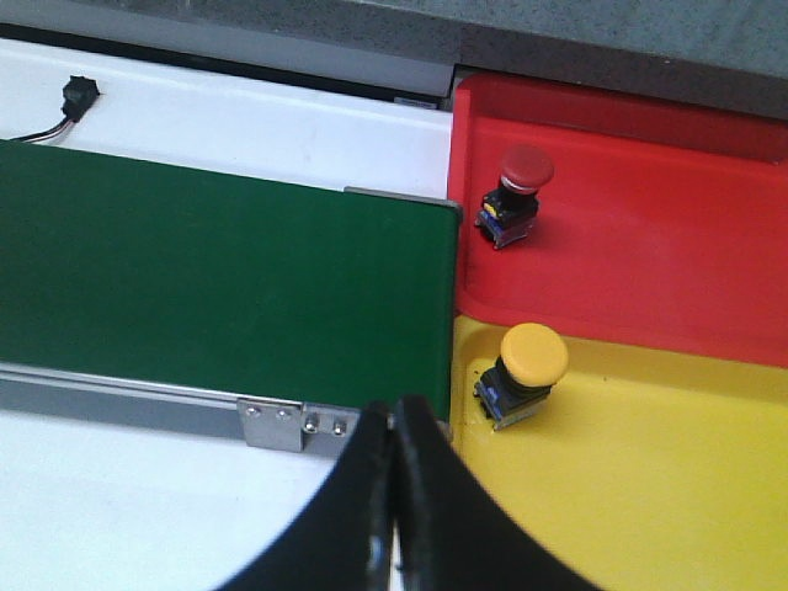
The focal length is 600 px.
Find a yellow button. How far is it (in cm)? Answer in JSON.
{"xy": [534, 356], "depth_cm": 33.2}
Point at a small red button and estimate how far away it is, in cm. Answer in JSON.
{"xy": [526, 166], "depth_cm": 41.1}
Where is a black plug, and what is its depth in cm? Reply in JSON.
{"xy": [80, 92], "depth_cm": 49.9}
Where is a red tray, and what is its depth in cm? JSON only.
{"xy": [655, 246], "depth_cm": 48.5}
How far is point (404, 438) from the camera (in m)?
0.10
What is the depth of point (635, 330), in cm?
40.1
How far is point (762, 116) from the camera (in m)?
0.51
